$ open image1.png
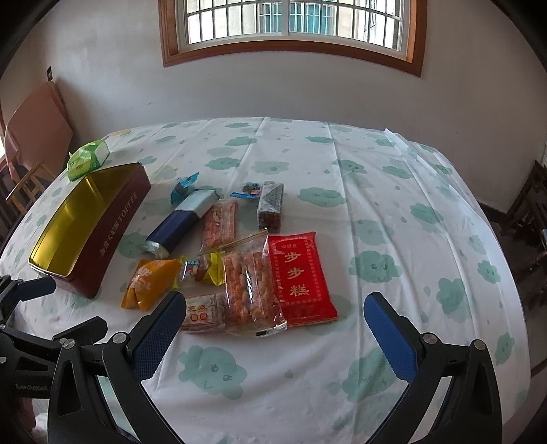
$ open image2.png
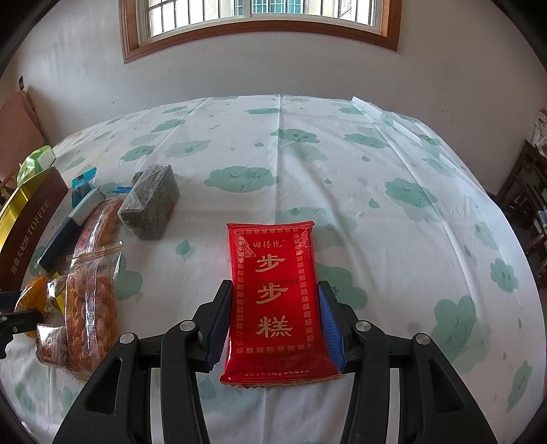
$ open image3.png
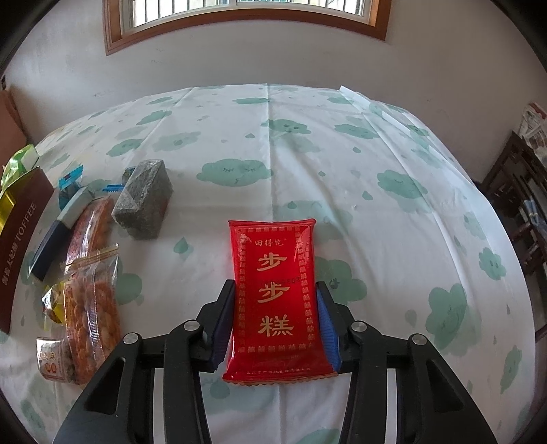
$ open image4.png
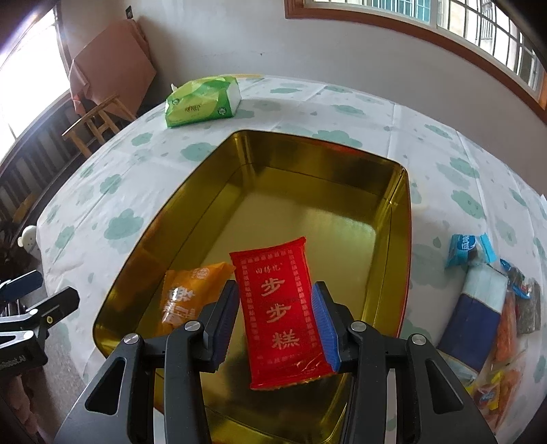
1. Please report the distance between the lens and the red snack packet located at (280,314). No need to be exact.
About 131 mm.
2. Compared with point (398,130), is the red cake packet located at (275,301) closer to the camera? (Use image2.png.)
Yes.
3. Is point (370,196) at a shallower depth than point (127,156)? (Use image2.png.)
Yes.
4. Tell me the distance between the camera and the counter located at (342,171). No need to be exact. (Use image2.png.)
About 213 mm.
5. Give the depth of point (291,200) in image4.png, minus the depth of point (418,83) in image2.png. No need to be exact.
-521 mm.
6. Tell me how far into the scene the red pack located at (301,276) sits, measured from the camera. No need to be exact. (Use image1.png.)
About 203 mm.
